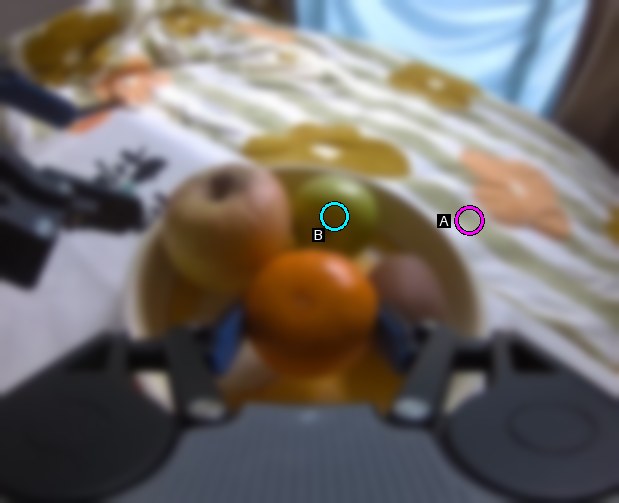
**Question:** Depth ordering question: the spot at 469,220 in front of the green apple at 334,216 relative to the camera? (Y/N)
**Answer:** N

